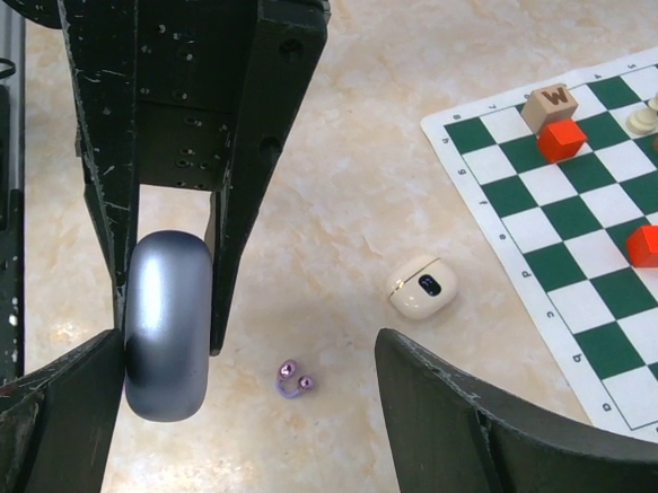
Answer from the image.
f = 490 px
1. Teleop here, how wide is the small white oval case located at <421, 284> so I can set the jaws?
Roughly 5.3cm.
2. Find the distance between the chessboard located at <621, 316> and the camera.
It's roughly 37.2cm from the lens.
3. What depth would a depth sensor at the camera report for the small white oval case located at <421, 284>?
The camera is 37.6cm from the small white oval case located at <421, 284>.
